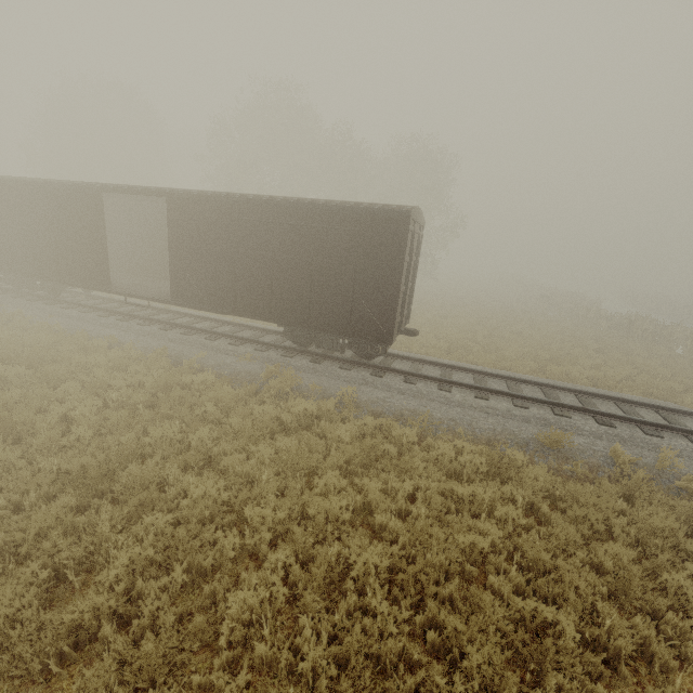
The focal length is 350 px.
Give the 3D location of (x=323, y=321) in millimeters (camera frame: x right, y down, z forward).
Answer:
(-710, -776, 10562)

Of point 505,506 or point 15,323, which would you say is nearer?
point 505,506

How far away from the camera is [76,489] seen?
18.1 feet

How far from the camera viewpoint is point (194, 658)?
3.55 m

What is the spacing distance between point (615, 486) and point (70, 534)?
31.6 feet

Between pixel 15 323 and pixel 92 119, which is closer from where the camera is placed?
pixel 15 323

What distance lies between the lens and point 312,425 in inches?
346

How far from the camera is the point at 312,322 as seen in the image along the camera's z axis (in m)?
10.7

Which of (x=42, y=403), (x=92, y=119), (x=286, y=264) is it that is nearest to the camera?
(x=42, y=403)

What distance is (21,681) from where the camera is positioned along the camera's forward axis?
3.51 meters

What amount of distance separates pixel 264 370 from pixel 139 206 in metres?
11.0

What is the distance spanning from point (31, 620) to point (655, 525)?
886cm

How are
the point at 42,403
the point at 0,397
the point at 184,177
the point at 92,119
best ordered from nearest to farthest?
the point at 0,397, the point at 42,403, the point at 92,119, the point at 184,177

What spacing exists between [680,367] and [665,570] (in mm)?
16111

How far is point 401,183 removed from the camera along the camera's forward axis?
3091 centimetres

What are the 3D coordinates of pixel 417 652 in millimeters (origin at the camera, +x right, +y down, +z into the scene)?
(817, 3523, 3990)

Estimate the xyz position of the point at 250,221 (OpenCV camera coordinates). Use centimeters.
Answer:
(-290, -379, 1049)

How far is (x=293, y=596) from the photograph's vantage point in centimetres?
454

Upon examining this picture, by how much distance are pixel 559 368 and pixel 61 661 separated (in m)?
14.7

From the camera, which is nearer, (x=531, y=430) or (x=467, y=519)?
(x=467, y=519)
